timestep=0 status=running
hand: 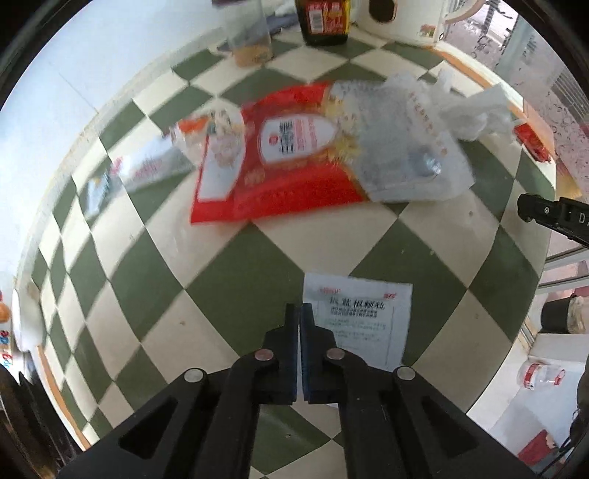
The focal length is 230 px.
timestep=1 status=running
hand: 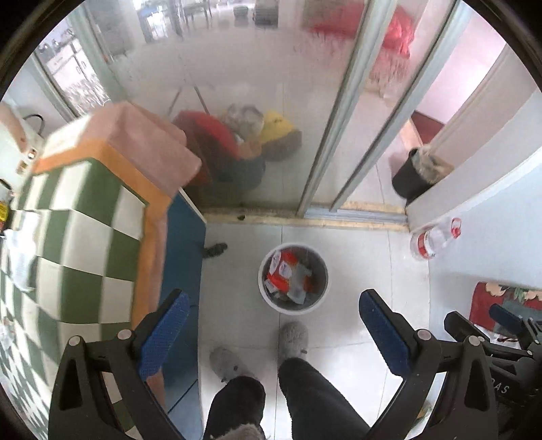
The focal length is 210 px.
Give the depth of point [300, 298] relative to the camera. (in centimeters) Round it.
Maybe 74 centimeters.

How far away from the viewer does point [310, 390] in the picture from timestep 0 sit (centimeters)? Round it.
It's about 6 centimeters away.

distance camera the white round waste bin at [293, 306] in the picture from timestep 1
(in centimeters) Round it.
71 centimeters, roughly.

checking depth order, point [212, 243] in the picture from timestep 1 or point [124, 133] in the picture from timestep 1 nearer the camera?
The closer one is point [124, 133] in the picture from timestep 1.

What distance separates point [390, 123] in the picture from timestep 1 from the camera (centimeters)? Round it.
About 45 centimeters from the camera.

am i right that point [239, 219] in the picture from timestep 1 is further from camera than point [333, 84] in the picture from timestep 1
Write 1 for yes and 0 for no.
1

